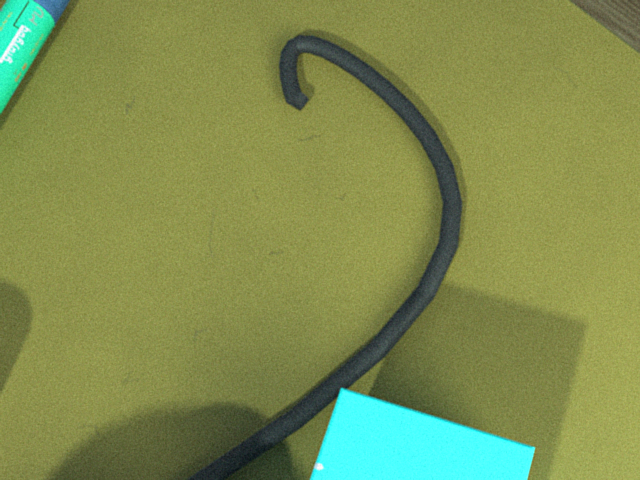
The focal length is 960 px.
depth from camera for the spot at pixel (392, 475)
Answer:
22.7 centimeters
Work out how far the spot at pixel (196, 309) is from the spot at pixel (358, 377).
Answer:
5.6 centimeters
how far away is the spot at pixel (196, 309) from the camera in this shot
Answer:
29.7 centimeters
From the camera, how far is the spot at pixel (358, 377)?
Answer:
27.9 centimeters
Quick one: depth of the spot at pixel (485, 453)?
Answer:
22.7 centimeters
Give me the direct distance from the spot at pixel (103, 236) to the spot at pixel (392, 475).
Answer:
13.4 centimeters
